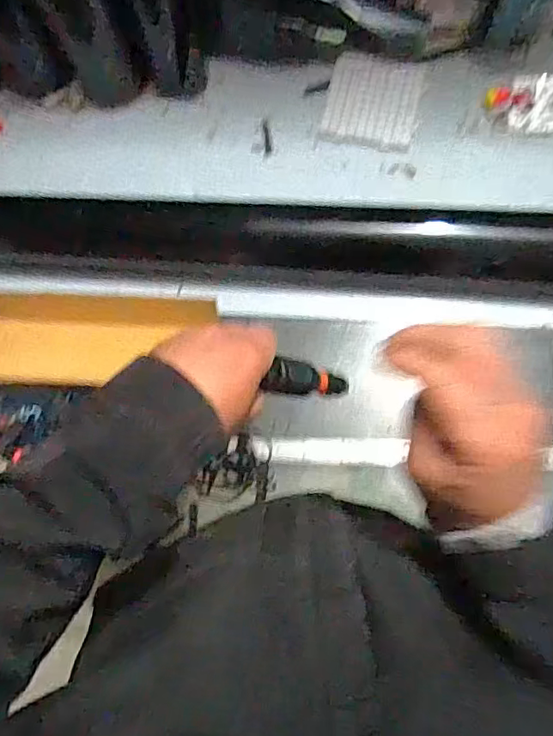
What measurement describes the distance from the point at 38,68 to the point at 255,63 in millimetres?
353

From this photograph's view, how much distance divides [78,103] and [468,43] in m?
0.641

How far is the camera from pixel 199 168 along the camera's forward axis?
2.990 feet

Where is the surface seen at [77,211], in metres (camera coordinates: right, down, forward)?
(-0.369, -0.291, 1.035)

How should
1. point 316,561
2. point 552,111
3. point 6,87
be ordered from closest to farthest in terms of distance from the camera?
point 316,561, point 552,111, point 6,87

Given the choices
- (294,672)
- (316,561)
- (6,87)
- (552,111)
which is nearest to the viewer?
(294,672)

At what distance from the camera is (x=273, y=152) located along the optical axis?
0.896 meters

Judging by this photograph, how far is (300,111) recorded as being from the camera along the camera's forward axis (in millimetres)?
898

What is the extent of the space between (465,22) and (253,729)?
0.987 m

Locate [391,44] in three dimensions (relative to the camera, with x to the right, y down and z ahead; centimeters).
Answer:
(18.1, -50.8, 87.4)

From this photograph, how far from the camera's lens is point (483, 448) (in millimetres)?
291

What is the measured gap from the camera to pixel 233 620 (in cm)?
30.2

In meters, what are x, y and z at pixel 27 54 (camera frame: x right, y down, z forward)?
(-0.399, -0.502, 0.892)

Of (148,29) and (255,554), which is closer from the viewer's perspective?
(255,554)

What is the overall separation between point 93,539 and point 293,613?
118 millimetres

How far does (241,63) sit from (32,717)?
926 millimetres

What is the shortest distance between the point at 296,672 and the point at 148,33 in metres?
0.930

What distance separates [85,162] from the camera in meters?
0.946

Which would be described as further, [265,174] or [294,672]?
[265,174]

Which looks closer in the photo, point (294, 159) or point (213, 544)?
point (213, 544)

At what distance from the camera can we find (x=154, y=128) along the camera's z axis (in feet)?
3.049

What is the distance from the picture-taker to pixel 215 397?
0.340 meters

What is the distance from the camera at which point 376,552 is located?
0.365m
